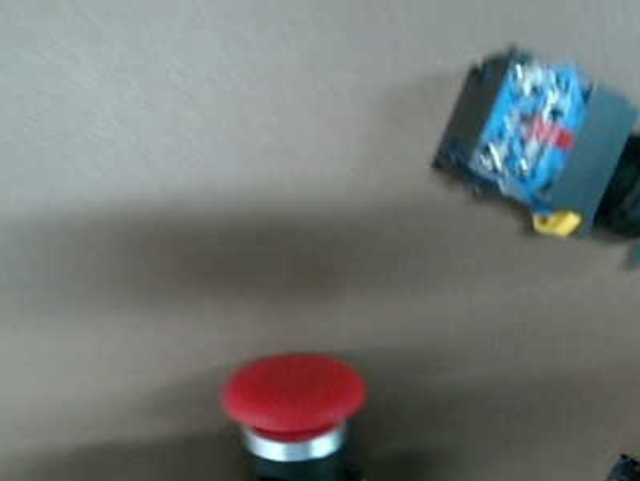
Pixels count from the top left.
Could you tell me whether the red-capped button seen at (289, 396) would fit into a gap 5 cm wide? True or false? true
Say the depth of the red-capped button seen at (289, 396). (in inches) 6.7
